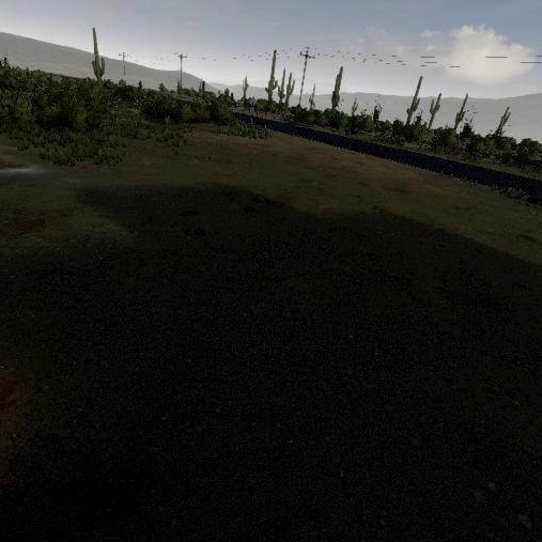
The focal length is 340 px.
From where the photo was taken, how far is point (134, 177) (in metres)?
13.0

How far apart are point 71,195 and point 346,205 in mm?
8892

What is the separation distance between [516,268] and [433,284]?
320cm

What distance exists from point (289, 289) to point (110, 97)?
184 feet

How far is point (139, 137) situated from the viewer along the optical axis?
2079cm

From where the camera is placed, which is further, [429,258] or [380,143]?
[380,143]

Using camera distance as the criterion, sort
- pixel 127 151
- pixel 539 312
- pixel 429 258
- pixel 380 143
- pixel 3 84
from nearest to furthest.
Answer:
pixel 539 312
pixel 429 258
pixel 127 151
pixel 380 143
pixel 3 84

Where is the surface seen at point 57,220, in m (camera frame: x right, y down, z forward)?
(-5.08, -1.17, 8.24)

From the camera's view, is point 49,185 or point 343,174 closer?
point 49,185

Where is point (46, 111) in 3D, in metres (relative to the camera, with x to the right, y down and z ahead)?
(-13.17, -9.29, 20.77)

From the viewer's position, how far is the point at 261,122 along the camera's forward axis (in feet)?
134

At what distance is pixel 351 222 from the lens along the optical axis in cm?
1081

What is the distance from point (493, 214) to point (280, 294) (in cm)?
1185

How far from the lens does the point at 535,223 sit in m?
13.2

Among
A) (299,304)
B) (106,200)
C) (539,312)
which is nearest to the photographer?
(299,304)

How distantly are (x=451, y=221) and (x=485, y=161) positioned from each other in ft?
75.1

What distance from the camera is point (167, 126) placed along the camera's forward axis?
85.4 feet

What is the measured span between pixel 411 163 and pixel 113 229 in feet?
70.2

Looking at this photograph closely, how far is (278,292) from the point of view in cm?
631

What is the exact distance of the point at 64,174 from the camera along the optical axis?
39.9 ft

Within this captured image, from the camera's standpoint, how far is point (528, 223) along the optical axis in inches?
513

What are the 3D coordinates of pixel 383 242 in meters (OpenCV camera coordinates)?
(3.09, -0.77, 9.46)

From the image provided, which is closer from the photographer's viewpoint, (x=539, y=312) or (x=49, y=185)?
(x=539, y=312)
